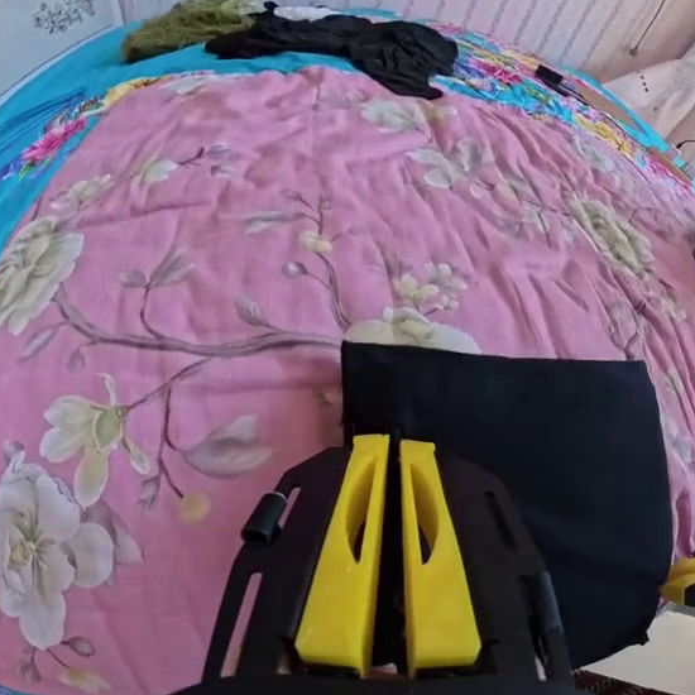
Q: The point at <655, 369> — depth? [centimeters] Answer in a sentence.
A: The estimated depth of the point at <655, 369> from the camera is 36.2 cm.
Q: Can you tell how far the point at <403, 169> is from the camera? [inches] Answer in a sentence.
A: Measured from the camera, the point at <403, 169> is 19.1 in away.
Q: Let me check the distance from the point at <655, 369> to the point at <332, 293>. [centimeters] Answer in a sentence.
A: The distance from the point at <655, 369> to the point at <332, 293> is 42.0 cm.
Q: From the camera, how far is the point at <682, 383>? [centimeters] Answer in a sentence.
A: The estimated depth of the point at <682, 383> from the camera is 35.3 cm.
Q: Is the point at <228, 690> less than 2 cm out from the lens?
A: no
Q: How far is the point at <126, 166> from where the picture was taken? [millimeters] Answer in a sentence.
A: The point at <126, 166> has a depth from the camera of 450 mm.
